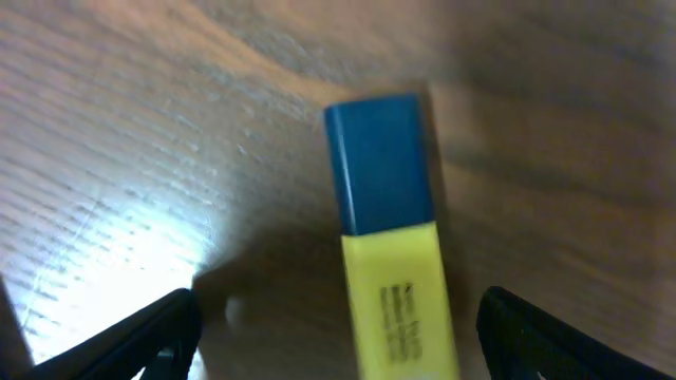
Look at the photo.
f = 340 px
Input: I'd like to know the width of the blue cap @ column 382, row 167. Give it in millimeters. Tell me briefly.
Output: Maybe 23 mm.
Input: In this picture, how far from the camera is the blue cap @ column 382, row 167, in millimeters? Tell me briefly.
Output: It's roughly 86 mm from the lens.
